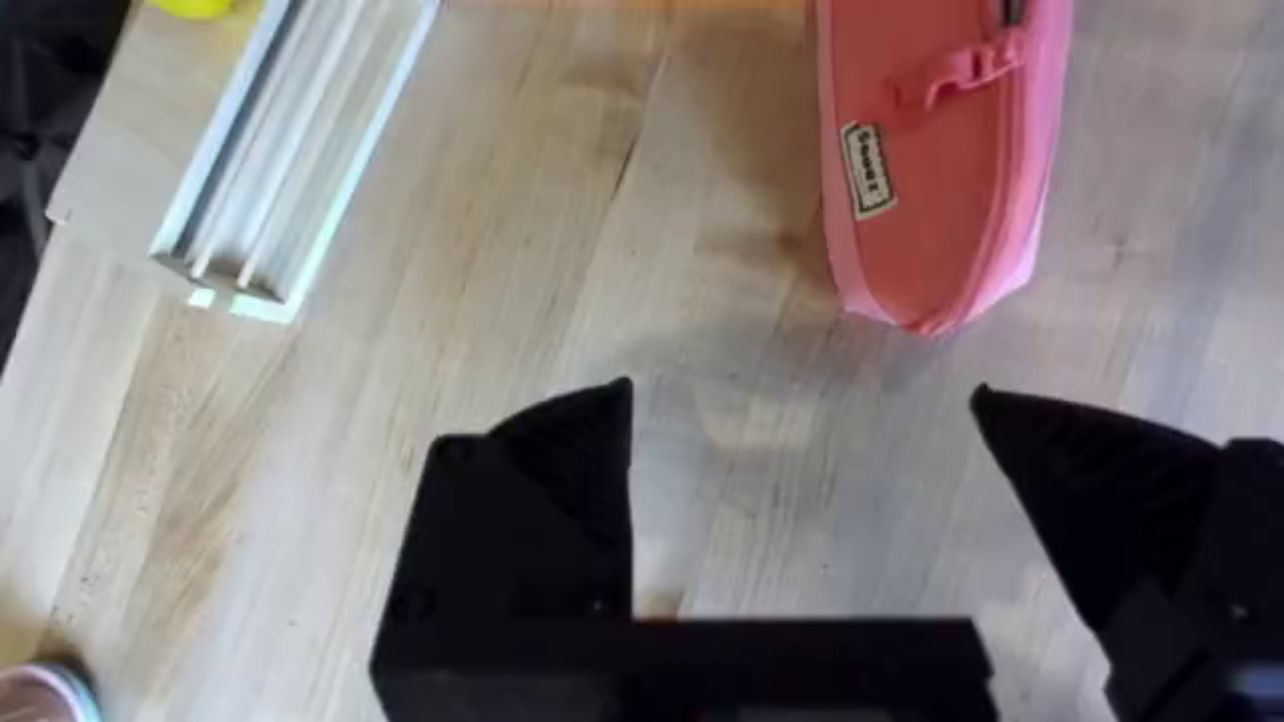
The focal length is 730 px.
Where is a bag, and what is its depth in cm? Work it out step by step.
Location: (933, 163)
Edges: (821, 168), (1050, 168)
Size in pixels = 1050 − 821 = 229 px
Actual size ≈ 8.1 cm
Distance = focal length × actual size / size in pixels = 730 × 8.1 / 229 = 25.8 cm
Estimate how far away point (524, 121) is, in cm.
36.1
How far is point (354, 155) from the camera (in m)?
0.374
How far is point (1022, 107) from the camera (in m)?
0.226
